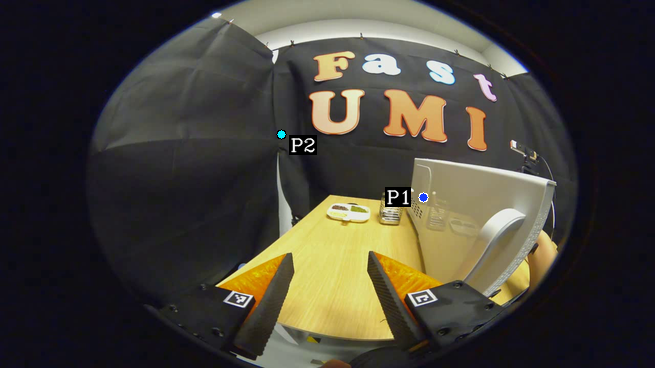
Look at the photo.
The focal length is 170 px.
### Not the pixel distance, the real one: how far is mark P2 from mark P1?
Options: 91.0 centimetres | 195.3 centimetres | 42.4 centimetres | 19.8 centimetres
91.0 centimetres

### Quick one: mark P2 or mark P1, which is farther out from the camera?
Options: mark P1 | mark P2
mark P2

